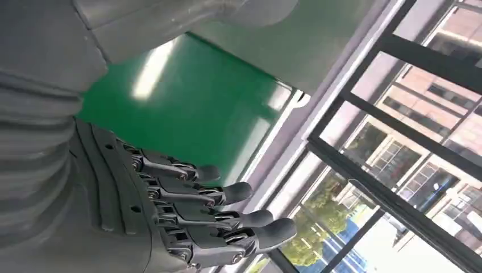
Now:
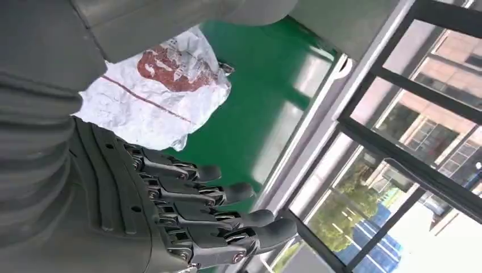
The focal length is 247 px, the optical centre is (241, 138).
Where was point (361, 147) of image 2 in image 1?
[330, 166]
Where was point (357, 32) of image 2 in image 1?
[310, 70]
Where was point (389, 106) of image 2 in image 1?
[357, 127]
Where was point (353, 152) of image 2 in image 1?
[324, 169]
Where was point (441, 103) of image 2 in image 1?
[404, 127]
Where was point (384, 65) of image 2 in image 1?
[352, 91]
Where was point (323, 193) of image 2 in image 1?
[292, 209]
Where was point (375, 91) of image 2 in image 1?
[346, 112]
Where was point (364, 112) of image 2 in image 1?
[333, 132]
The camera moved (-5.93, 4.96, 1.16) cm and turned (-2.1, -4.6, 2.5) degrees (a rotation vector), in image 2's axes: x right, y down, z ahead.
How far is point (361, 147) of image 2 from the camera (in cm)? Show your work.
Match in image 1: (330, 166)
Lens distortion: small
With the camera's turn undone = (330, 166) rotated by (2.1, 4.6, -2.5) degrees = (354, 153)
Parallax in x = 354 - 361 = -7 px, too small to triangulate
Depth ~ 233.0 cm
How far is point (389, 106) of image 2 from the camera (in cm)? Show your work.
Match in image 1: (357, 127)
Lens distortion: small
With the camera's turn undone = (357, 127) rotated by (2.1, 4.6, -2.5) degrees = (382, 112)
Parallax in x = 382 - 389 = -7 px, too small to triangulate
Depth ~ 220.0 cm
